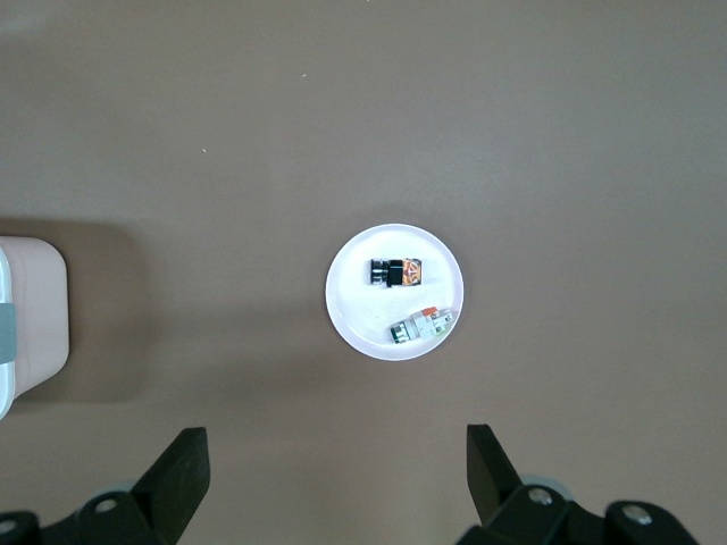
Operator: Distance of the pink plate at (365, 305) from the lens?
Robot: 60.8cm.
Operator: What is the distance between the camera and pixel (486, 76)?
Robot: 58.4cm.
Operator: How far away from the viewer does pixel (152, 337) sit?
Robot: 61.6cm.
Operator: is pixel (646, 485) behind pixel (648, 511) depth-wise
True or false?
Robot: True.
Operator: Pixel (247, 506): less than 27cm from camera? True or false?
Robot: False.
Operator: Find the depth of pixel (691, 487).
Robot: 63.0cm.
Operator: From this vantage point, how far off is pixel (404, 384)?
Robot: 62.0cm.
